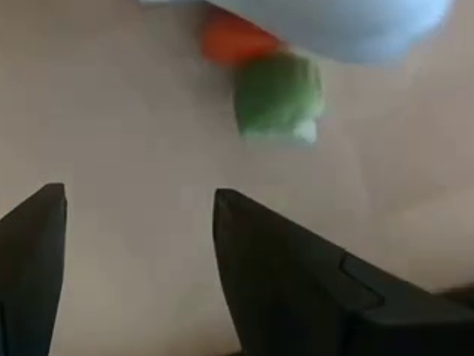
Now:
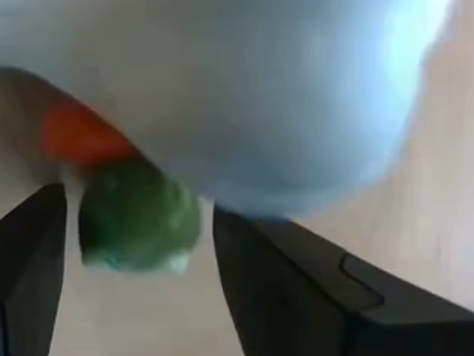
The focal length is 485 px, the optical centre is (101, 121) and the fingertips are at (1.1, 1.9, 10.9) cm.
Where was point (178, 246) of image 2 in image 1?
[307, 116]
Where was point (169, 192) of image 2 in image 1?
[300, 75]
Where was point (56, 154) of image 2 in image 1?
[215, 57]
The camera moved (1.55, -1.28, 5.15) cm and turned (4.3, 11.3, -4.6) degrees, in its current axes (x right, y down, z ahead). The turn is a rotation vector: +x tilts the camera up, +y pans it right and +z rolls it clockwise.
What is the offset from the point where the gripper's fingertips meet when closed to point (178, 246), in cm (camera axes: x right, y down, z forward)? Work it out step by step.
In image 1: (307, 116)
Lens distortion: small
Without the rotation = (307, 116) rotated by (-4.3, -11.3, 4.6) degrees = (200, 164)
Disparity in y = 164 − 246 = -82 px
Pixels from centre = 164 − 121 = 43 px
Depth = (focal length × move down − pixels from centre × move ahead) / disparity = (485 × (-1.28) − 43 × 5.15) / (-82) = (-620.8 − 221.45) / (-82) = -842.25 / (-82) = 10.3 cm
Right of the camera = (x − centre x) × depth / focal length = (178 − 101) × 10.3 / 485 = 1.6 cm
Down from the camera = (y − centre y) × depth / focal length = (246 − 121) × 10.3 / 485 = 2.7 cm
From the fingertips = (right, down, depth) − fingertips = (1.6, 2.7, 10.3) − (1.1, 1.9, 10.9) = (0.5, 0.8, -0.6) cm
Between the fingers? yes
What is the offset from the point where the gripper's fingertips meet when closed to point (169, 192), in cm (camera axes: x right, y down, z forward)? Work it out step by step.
In image 1: (300, 75)
Lens distortion: small
Without the rotation = (300, 75) rotated by (-4.3, -11.3, 4.6) degrees = (196, 125)
Disparity in y = 125 − 192 = -67 px
Pixels from centre = 125 − 121 = 4 px
Depth = (focal length × move down − pixels from centre × move ahead) / disparity = (485 × (-1.28) − 4 × 5.15) / (-67) = (-620.8 − 20.6) / (-67) = -641.4 / (-67) = 9.6 cm
Right of the camera = (x − centre x) × depth / focal length = (169 − 101) × 9.6 / 485 = 1.3 cm
Down from the camera = (y − centre y) × depth / focal length = (192 − 121) × 9.6 / 485 = 1.4 cm
From the fingertips = (right, down, depth) − fingertips = (1.3, 1.4, 9.6) − (1.1, 1.9, 10.9) = (0.2, -0.5, -1.3) cm
Between the fingers? yes
